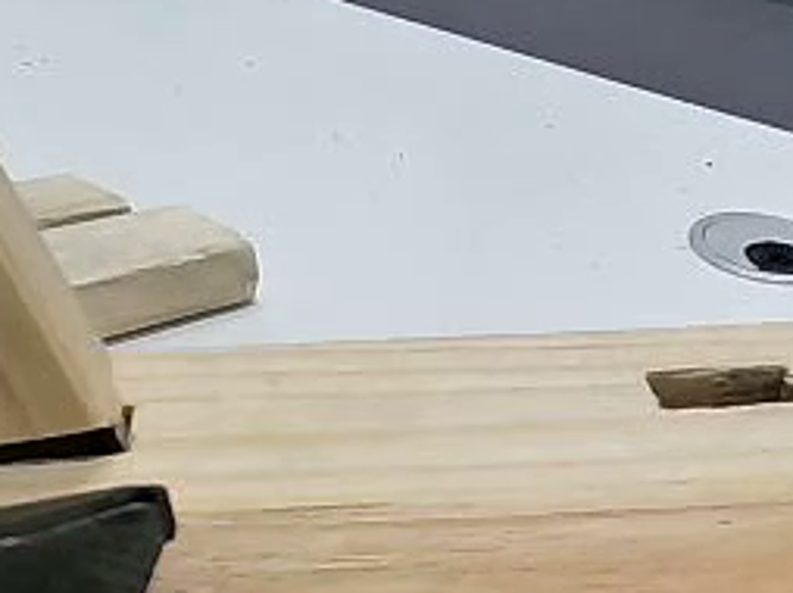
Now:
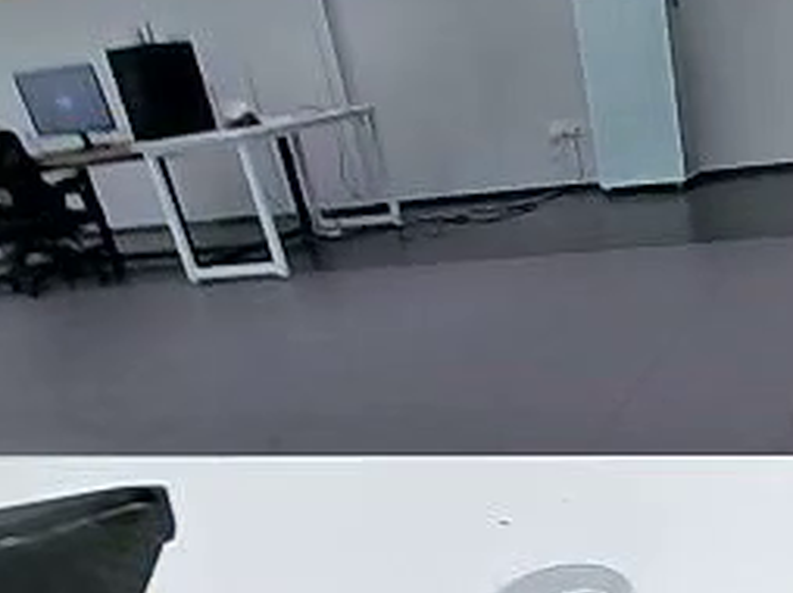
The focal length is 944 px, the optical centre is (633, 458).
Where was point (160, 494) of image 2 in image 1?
on the gripper
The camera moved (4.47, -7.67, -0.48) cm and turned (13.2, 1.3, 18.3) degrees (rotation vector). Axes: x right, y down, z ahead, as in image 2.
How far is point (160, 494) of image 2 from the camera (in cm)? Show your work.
Same point in image 1: it moves with the camera, so can't triangulate
Estimated depth ≈ 9.6 cm
